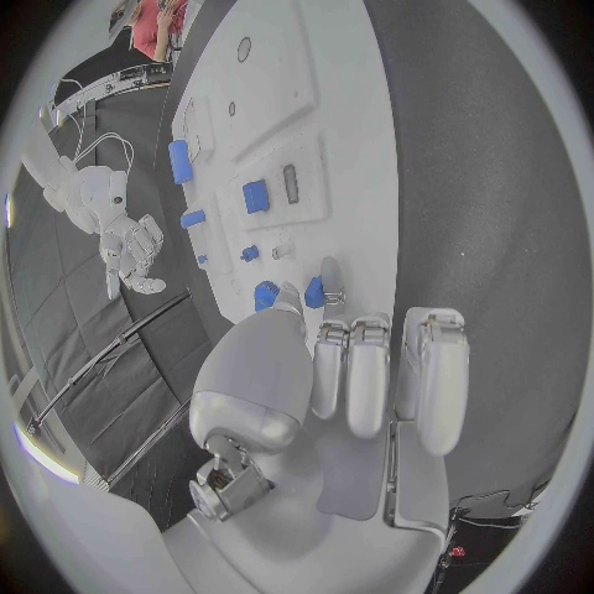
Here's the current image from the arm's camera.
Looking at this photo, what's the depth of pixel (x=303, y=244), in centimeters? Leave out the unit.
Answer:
14.8
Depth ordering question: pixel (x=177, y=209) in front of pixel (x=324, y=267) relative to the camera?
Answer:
No
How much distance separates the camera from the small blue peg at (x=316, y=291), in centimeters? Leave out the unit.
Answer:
13.5
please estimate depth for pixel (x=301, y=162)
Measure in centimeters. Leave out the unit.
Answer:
10.7
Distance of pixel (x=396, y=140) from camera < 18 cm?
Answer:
Yes
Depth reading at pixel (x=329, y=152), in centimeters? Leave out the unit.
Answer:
9.7
